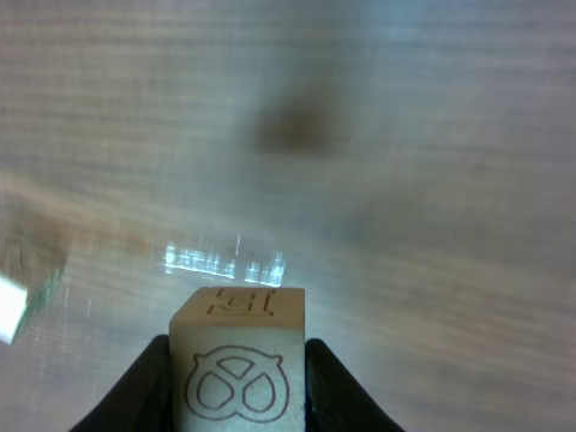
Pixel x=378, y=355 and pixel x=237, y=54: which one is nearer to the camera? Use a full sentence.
In this photo, of pixel x=378, y=355 and pixel x=237, y=54, the one closer to the camera is pixel x=237, y=54.
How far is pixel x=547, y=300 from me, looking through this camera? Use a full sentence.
Pixel x=547, y=300 sits 0.179 metres from the camera.
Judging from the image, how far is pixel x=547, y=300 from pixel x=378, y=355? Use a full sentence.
Going straight from pixel x=547, y=300 to pixel x=378, y=355 covers 0.077 metres.
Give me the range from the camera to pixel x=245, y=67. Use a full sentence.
The distance from the camera to pixel x=245, y=67 is 0.148 metres.
